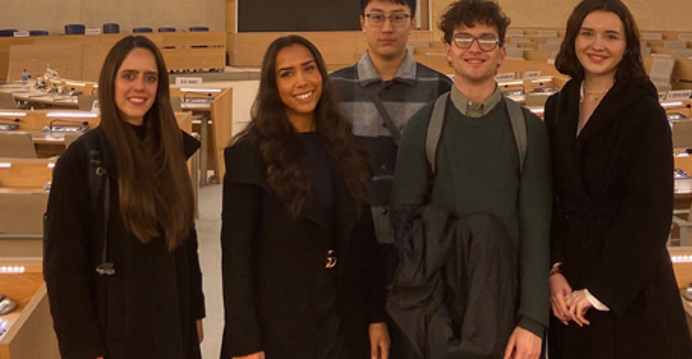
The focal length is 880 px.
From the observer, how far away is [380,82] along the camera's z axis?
8.55ft

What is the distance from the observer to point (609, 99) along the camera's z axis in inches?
81.6

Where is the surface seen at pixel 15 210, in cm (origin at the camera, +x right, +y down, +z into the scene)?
(-160, 15, 427)

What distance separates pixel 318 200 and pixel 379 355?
44 centimetres

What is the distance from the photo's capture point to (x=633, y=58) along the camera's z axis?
6.95 ft

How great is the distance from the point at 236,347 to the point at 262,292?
0.15m

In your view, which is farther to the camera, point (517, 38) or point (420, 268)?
point (517, 38)

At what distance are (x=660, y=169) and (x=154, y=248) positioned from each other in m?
1.22

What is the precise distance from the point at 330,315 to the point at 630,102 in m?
0.89

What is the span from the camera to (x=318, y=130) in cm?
221

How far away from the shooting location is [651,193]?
2.01 m

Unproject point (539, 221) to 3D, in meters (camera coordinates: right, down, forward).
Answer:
(0.46, 0.10, 2.08)

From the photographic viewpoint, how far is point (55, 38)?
52.8 ft

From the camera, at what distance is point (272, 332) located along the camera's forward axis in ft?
7.02

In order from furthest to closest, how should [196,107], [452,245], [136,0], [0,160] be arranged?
1. [136,0]
2. [196,107]
3. [0,160]
4. [452,245]

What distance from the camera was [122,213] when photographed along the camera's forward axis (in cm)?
211

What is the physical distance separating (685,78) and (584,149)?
11663mm

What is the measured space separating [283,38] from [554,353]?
106 centimetres

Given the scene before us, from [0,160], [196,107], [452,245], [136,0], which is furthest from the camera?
[136,0]

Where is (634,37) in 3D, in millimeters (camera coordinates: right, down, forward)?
(700, -344, 2119)

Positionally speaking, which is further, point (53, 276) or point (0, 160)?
point (0, 160)

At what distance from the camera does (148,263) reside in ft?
7.04
